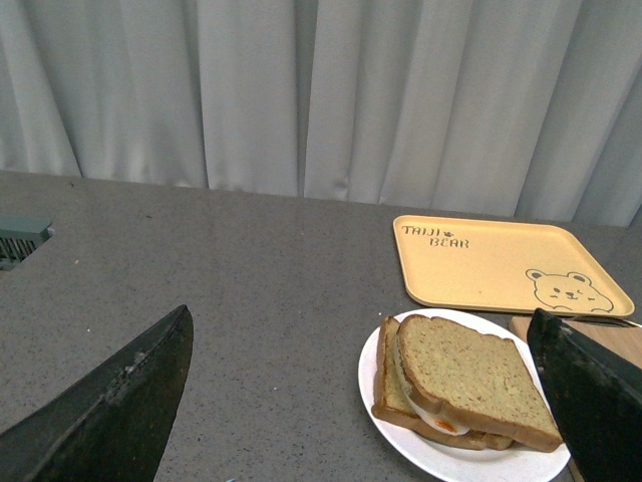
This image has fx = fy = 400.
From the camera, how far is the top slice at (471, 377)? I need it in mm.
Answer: The top slice at (471, 377) has a depth from the camera of 347 millimetres.
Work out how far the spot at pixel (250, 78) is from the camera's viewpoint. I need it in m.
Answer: Relative to the camera, the spot at pixel (250, 78) sits at a depth of 0.64 metres.
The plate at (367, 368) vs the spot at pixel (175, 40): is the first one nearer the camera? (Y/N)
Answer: Y.
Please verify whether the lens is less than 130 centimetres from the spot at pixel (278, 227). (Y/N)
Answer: Y.
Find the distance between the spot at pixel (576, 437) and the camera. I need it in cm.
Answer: The distance from the camera to the spot at pixel (576, 437) is 8 centimetres.
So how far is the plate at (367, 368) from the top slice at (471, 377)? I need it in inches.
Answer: The distance of the plate at (367, 368) from the top slice at (471, 377) is about 4 inches.
